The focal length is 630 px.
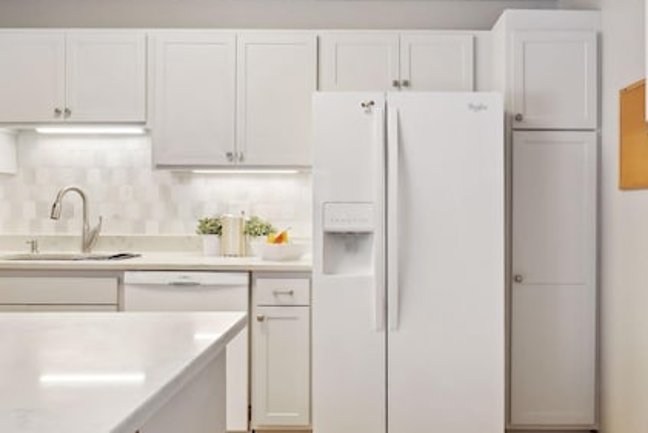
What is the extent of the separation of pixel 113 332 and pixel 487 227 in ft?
6.48

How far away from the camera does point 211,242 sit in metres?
3.60

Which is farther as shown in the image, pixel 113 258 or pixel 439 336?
pixel 113 258

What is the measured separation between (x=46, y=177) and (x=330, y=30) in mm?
1888

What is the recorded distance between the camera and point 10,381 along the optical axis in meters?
0.96

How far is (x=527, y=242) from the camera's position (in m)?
3.14

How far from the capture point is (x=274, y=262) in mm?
3246

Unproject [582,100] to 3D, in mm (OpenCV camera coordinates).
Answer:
(1295, -578, 3107)

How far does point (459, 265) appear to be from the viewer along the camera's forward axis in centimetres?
290

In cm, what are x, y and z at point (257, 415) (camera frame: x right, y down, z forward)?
(-33, 100, 319)

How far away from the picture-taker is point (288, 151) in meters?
3.45

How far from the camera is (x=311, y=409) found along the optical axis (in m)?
3.15

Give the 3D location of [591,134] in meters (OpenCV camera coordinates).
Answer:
(1.34, -0.41, 3.10)

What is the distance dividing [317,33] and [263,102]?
476 mm

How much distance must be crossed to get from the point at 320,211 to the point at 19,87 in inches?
73.9

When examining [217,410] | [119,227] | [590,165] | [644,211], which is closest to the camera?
[217,410]

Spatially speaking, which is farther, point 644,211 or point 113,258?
point 113,258

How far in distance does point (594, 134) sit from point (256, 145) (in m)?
1.75

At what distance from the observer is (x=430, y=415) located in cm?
291

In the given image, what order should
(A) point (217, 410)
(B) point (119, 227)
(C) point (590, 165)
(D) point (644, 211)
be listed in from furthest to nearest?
(B) point (119, 227), (C) point (590, 165), (D) point (644, 211), (A) point (217, 410)

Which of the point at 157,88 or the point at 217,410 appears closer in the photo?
the point at 217,410

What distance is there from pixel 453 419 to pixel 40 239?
8.49 ft

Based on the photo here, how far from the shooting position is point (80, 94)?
11.5ft
